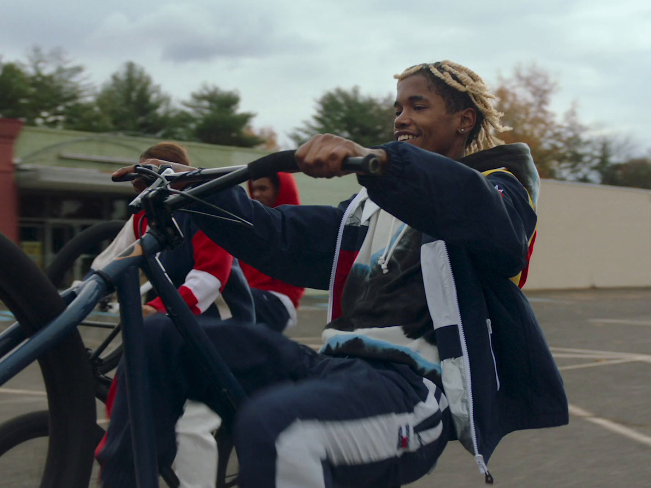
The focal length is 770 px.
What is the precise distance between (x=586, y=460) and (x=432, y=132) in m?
2.49

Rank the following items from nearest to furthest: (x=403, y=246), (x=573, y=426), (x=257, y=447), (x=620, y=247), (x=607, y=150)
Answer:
(x=257, y=447)
(x=403, y=246)
(x=573, y=426)
(x=620, y=247)
(x=607, y=150)

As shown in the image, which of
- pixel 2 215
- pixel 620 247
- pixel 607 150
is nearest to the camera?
pixel 2 215

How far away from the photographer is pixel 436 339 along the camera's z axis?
192 cm

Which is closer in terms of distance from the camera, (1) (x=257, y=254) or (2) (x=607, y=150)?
(1) (x=257, y=254)

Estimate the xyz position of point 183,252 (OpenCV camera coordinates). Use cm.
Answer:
(-63, 4, 341)

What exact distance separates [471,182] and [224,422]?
0.87 metres

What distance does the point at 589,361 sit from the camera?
304 inches

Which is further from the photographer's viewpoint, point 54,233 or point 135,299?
point 54,233

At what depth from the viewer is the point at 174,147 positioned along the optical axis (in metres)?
3.69

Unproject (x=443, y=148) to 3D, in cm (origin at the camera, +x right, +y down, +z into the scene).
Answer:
(37, -30, 240)

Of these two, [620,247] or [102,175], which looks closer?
[102,175]

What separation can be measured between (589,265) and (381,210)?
2912 centimetres

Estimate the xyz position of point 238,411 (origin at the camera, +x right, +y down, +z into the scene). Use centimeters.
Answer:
(-22, 42, 191)

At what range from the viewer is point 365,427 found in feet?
5.66

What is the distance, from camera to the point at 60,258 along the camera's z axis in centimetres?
349

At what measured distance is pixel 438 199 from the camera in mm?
1714

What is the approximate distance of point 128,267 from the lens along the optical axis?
175 centimetres

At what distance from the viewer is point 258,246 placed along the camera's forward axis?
2288 millimetres

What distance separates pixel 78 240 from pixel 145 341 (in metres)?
1.90

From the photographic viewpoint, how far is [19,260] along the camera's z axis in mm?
1537

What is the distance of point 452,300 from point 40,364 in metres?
0.96

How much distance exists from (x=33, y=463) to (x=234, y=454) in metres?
0.57
